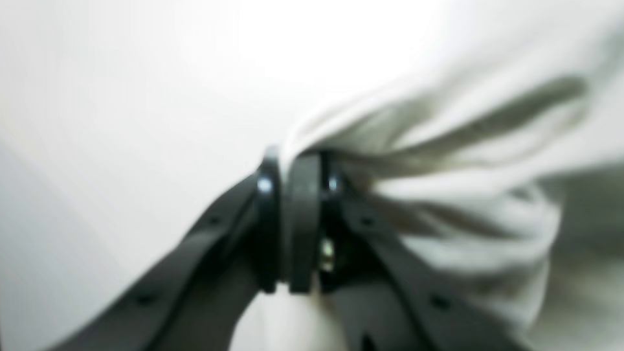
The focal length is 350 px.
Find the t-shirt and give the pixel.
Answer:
[485, 166]

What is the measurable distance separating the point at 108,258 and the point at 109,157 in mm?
68

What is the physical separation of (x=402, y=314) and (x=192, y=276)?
4.1cm

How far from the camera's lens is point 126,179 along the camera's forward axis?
0.225 meters

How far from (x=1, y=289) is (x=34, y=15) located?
0.688ft

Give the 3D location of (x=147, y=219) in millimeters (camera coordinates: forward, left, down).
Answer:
(220, 107, 28)

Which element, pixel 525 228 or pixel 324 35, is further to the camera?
pixel 324 35

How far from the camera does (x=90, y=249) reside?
232 mm

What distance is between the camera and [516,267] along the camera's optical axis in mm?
136

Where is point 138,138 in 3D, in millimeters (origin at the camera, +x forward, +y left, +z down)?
(223, 113, -24)

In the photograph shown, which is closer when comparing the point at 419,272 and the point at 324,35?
the point at 419,272

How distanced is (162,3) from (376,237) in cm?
21.3

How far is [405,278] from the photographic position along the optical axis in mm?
69

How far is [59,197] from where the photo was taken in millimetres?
240

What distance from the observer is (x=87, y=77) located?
235 mm

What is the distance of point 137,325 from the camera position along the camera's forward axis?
0.178 ft

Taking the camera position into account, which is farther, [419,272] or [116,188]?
[116,188]

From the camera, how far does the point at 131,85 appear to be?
225 mm
